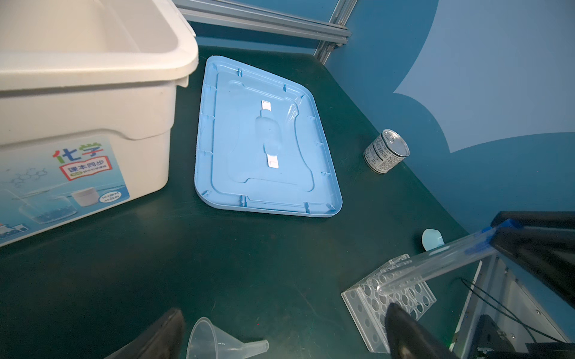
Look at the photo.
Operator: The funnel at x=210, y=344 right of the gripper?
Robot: No
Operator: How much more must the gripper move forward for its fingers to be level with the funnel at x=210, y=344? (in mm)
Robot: I'd say 62mm.
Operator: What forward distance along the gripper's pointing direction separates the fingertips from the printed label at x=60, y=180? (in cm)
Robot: Still 8.0cm.
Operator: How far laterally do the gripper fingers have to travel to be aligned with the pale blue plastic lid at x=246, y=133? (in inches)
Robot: From here, 2.4in to the left.
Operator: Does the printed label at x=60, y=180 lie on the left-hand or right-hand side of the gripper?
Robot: Going by the photo, left.
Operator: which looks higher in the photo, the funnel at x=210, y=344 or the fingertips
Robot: The fingertips are higher in the photo.
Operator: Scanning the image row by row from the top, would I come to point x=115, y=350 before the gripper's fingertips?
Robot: No.
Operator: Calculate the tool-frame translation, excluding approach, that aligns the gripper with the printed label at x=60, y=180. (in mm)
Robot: It's 163mm to the left and 34mm up.
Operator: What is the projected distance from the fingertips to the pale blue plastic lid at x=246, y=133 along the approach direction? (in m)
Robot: Looks like 0.306m.
